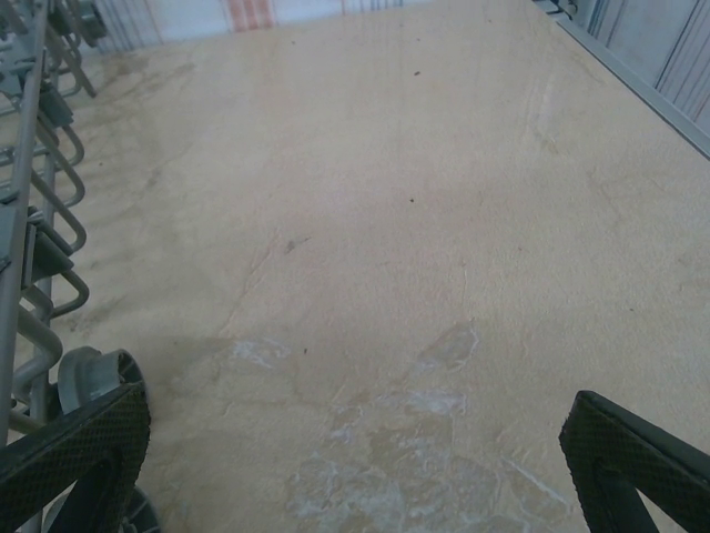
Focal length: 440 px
- camera range to the point at (632, 262): 188 millimetres
- camera range to the point at (172, 60): 340 millimetres
- camera range to the point at (270, 188): 236 millimetres
- camera range to the point at (492, 339): 170 millimetres
- camera range to the point at (637, 235): 197 millimetres
- camera range to the point at (636, 332): 167 millimetres
